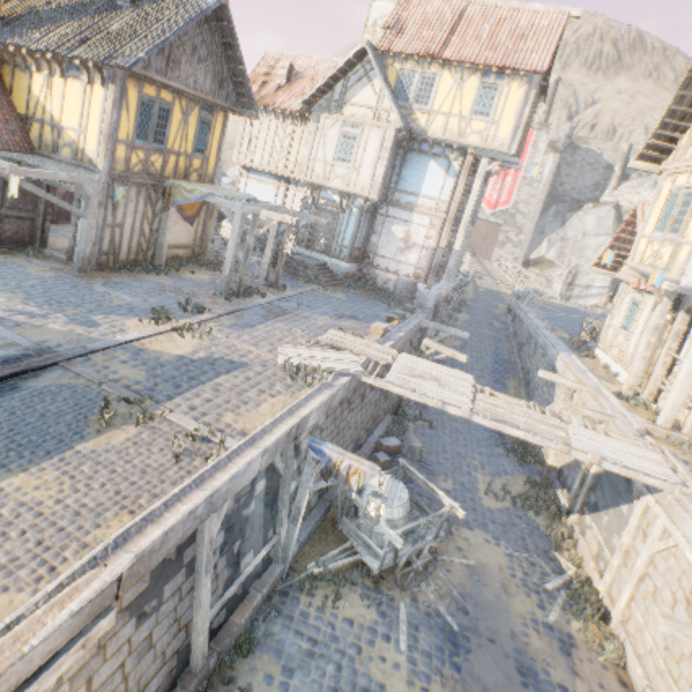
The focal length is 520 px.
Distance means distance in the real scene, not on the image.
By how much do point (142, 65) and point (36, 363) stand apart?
940cm

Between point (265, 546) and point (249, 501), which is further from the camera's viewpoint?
point (265, 546)

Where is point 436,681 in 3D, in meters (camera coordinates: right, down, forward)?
(1.47, 5.69, 9.69)

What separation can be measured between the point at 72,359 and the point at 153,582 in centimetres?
483

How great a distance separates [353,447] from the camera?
15.0 m

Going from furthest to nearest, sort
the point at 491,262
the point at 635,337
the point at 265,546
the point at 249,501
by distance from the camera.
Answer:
the point at 491,262
the point at 635,337
the point at 265,546
the point at 249,501

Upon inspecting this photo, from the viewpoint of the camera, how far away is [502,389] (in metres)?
24.7

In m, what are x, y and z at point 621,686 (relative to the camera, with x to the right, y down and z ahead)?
(5.07, 6.31, 10.99)

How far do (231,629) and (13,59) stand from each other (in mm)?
16376

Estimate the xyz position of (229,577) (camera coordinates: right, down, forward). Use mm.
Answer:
(-1936, 3730, 8686)

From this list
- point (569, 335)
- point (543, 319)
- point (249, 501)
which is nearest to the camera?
point (249, 501)

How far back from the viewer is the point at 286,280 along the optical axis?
21.2 meters

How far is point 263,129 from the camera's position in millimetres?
24741

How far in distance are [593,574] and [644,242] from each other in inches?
374

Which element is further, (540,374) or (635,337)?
(635,337)

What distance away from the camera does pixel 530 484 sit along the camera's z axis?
1720 cm

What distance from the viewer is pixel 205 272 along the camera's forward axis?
61.5 feet

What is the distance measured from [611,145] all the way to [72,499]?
6064 centimetres

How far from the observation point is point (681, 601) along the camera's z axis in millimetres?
10575

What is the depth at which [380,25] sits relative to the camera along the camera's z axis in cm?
2257

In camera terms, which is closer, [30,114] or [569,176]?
[30,114]

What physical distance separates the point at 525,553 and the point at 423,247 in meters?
13.0

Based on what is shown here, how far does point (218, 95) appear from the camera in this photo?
17082 millimetres
